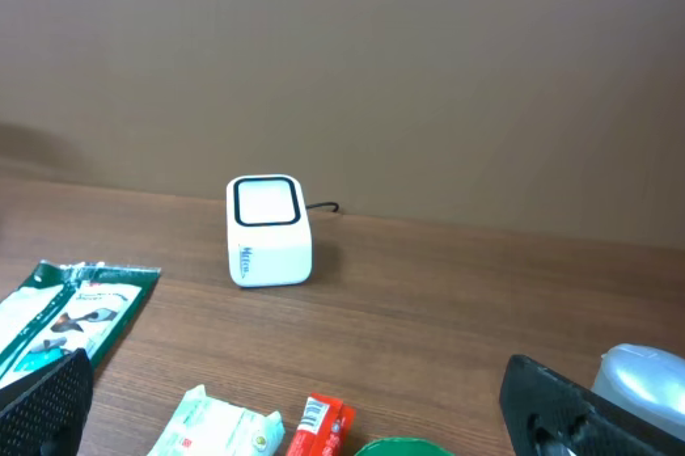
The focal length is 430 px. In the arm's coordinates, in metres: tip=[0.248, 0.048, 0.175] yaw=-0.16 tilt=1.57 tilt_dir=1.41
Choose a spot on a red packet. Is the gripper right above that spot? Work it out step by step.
Red packet: at (325, 422)
Spot straight below the gripper: below the image
Error right in the image ~ 0.020 m
Error up in the image ~ 0.118 m
Image right, in the arm's axes = (cos(yaw), sin(yaw)) = (cos(-0.16), sin(-0.16)) = (0.987, -0.159)
Image up, in the arm's axes = (-sin(yaw), cos(yaw)) = (0.159, 0.987)
Move = error right * image right + error up * image up = 0.020 * (0.987, -0.159) + 0.118 * (0.159, 0.987) = (0.039, 0.113) m
New position = tip + move = (0.248, 0.048) + (0.039, 0.113) = (0.287, 0.161) m
Length of the move = sqrt(0.039**2 + 0.113**2) = 0.120 m
Lined up (within 0.02 m)? 0.120 >= 0.02, so no
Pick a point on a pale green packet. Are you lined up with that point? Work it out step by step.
Pale green packet: at (215, 429)
Spot straight below the gripper: below the image
Error right in the image ~ -0.049 m
Error up in the image ~ 0.113 m
Image right, in the arm's axes = (cos(yaw), sin(yaw)) = (cos(-0.16), sin(-0.16)) = (0.987, -0.159)
Image up, in the arm's axes = (-sin(yaw), cos(yaw)) = (0.159, 0.987)
Move = error right * image right + error up * image up = -0.049 * (0.987, -0.159) + 0.113 * (0.159, 0.987) = (-0.030, 0.119) m
New position = tip + move = (0.248, 0.048) + (-0.030, 0.119) = (0.218, 0.167) m
Length of the move = sqrt((-0.030)**2 + 0.119**2) = 0.123 m
Lined up (within 0.02 m)? 0.123 >= 0.02, so no
